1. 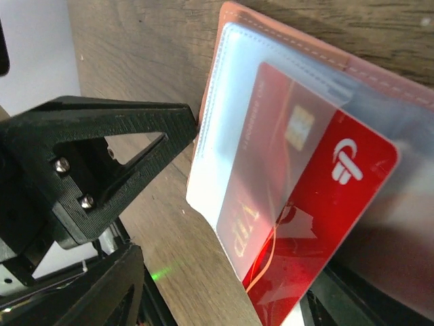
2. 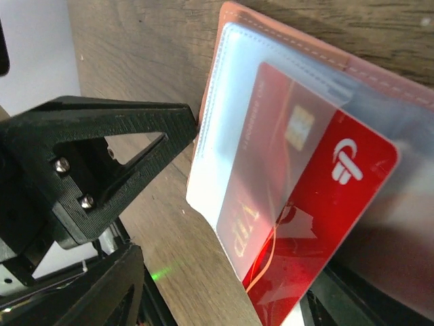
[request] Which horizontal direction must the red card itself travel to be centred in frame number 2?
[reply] left
